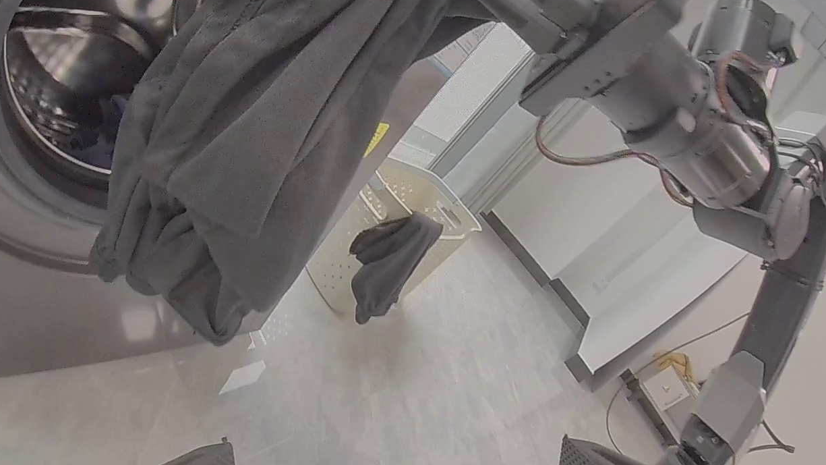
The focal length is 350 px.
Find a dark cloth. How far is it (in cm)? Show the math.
Position in the image: (392, 248)
Opposite edges: (356, 300), (412, 213)
Apparent span = √((412 - 356)² + (300 - 213)²) = 103 px
True span ≈ 21.9 cm
Distance = focal length × true span / apparent span = 350 × 21.9 / 103 = 74.4 cm
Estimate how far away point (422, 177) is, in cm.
104.1
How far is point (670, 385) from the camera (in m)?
2.00
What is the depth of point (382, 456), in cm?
68.7
